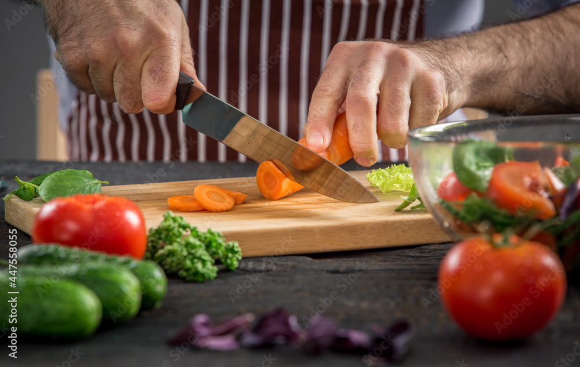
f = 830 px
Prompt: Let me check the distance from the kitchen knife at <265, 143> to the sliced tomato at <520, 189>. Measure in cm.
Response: 27.7 cm

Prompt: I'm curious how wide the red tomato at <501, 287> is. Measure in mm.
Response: 71 mm

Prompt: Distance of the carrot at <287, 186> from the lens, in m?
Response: 0.764 m

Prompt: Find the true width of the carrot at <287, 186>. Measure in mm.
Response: 28 mm

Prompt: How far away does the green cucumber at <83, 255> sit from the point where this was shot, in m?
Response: 0.505 m

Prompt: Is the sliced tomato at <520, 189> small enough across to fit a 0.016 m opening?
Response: No

